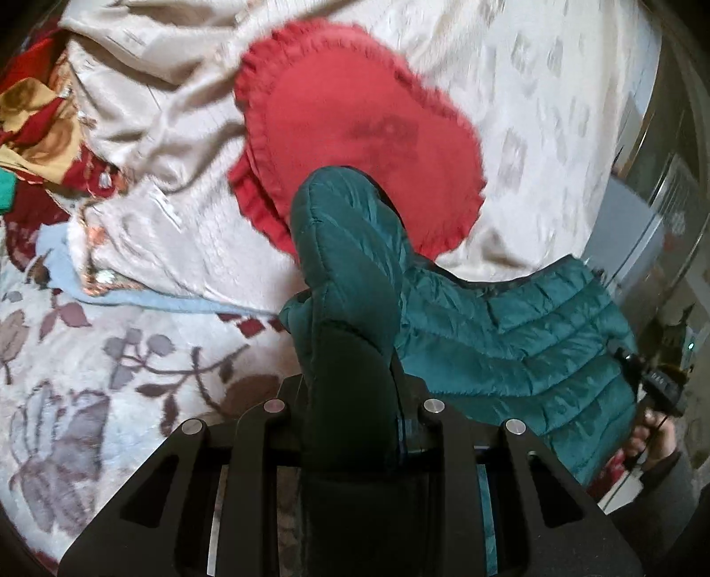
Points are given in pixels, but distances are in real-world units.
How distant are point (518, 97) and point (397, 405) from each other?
736 mm

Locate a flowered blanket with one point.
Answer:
[111,369]

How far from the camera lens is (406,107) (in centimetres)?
30.0

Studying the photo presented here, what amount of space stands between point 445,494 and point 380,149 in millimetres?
347

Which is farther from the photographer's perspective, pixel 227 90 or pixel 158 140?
pixel 227 90

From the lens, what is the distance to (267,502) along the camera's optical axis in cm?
4.5

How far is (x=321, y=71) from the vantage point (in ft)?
0.83

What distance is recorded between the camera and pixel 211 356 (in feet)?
0.73

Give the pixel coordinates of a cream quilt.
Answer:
(555, 111)

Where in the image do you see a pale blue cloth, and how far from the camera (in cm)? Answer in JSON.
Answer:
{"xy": [147, 298], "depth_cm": 22.3}

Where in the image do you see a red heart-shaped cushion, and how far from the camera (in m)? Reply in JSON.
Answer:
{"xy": [355, 142], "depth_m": 0.298}

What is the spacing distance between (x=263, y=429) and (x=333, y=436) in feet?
0.07

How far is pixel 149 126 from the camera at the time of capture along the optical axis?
250mm

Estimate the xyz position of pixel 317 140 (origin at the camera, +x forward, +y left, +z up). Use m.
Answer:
(0.283, 0.039, 0.175)

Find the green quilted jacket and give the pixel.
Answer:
(524, 337)

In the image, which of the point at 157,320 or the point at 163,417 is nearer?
the point at 163,417

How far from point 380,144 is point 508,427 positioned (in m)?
0.33

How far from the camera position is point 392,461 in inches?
2.48

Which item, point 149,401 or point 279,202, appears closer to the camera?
point 149,401

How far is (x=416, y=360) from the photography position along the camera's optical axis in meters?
0.18

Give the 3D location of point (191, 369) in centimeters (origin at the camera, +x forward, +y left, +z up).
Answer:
(20.1, 13.8, -6.9)

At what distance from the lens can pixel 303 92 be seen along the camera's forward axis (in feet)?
0.84
